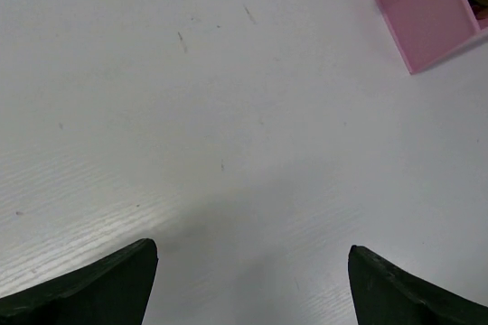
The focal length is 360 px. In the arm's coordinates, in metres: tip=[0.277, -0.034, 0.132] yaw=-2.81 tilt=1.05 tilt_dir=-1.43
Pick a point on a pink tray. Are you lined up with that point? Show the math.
Pink tray: at (427, 23)
Spot straight below the gripper: (206, 255)
Offset right in the picture ≈ 0.182 m
Offset up in the picture ≈ 0.205 m
Picture right, in the arm's axes = (cos(yaw), sin(yaw)) = (cos(-2.81), sin(-2.81)) = (-0.946, -0.326)
Picture up, in the arm's axes = (-sin(yaw), cos(yaw)) = (0.326, -0.946)
Move = offset right * picture right + offset up * picture up = 0.182 * (-0.946, -0.326) + 0.205 * (0.326, -0.946) = (-0.105, -0.253) m
New position = tip + move = (0.277, -0.034) + (-0.105, -0.253) = (0.172, -0.287) m
Distance to move = sqrt((-0.105)^2 + (-0.253)^2) = 0.274 m
Lined up (within 0.02 m)? 0.274 >= 0.02, so no
